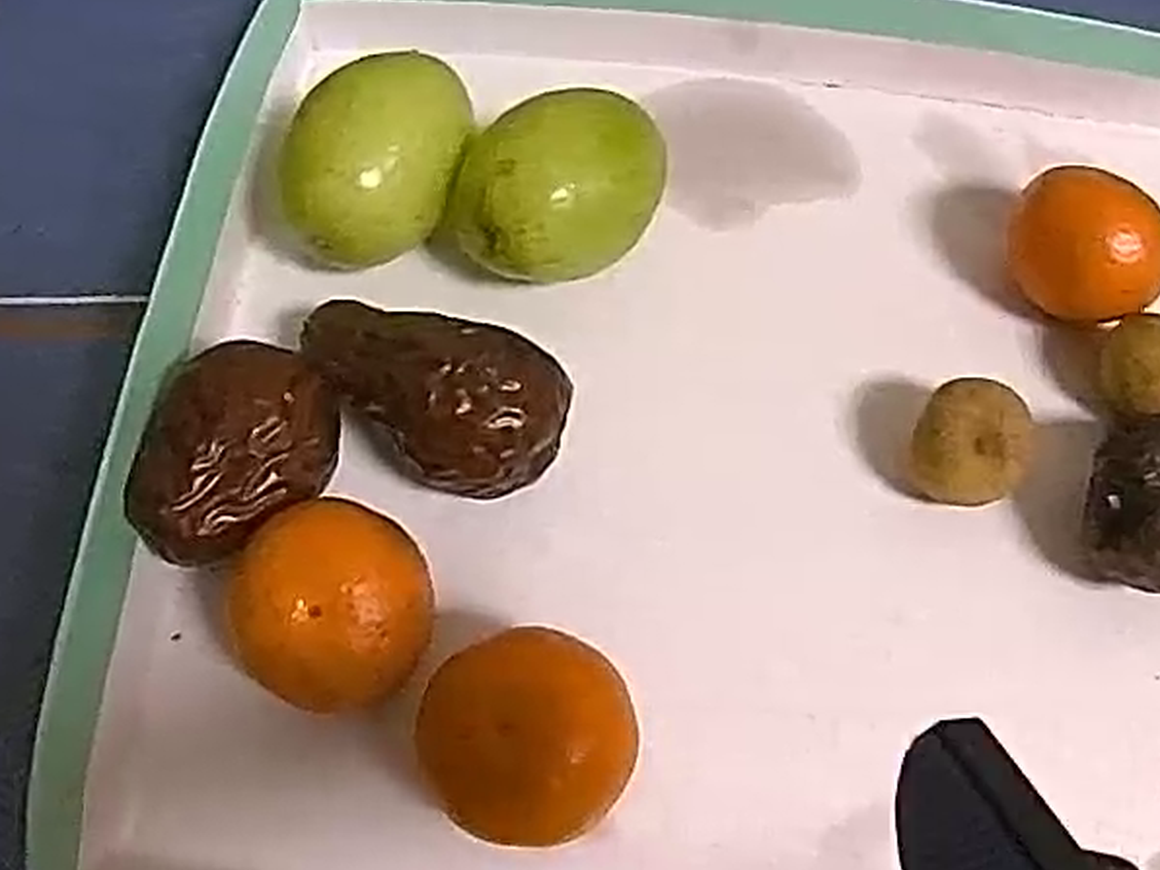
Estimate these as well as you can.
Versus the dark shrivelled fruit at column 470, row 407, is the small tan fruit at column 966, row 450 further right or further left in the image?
Right.
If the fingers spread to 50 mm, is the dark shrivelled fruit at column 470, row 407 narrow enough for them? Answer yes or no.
Yes.
